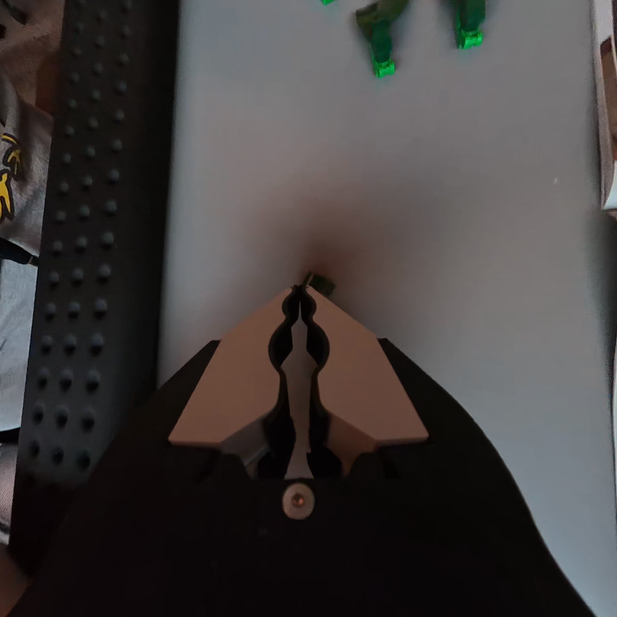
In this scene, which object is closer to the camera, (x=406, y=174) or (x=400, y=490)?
(x=400, y=490)

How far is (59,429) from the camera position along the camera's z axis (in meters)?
0.164

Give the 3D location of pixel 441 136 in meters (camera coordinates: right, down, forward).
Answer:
(0.069, -0.090, 0.145)

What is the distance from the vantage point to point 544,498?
11.6 cm

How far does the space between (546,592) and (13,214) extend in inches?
13.33

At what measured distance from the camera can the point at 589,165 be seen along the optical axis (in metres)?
0.127

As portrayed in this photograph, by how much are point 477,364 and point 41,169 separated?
1.167ft

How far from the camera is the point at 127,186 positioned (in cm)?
17.4

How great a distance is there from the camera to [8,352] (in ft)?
0.730

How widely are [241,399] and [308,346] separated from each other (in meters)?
0.045

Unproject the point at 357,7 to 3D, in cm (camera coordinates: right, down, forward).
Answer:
(2.9, -18.1, 16.7)

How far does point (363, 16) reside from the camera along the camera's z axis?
15.7 centimetres

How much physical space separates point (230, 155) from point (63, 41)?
0.175 m

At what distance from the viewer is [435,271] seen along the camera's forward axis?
13.9 centimetres

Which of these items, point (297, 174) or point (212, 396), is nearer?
point (212, 396)

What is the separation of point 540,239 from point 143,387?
8.98 inches

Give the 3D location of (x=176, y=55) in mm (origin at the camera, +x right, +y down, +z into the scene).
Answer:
(-98, -187, 201)

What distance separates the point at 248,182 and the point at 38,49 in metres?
2.265

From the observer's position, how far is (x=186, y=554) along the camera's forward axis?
43 millimetres

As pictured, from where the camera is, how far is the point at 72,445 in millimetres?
160

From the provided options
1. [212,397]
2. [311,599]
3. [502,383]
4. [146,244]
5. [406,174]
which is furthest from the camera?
[146,244]

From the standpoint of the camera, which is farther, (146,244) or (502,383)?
(146,244)

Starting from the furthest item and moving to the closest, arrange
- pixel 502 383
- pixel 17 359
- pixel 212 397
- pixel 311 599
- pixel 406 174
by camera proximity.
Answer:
pixel 17 359, pixel 406 174, pixel 502 383, pixel 212 397, pixel 311 599
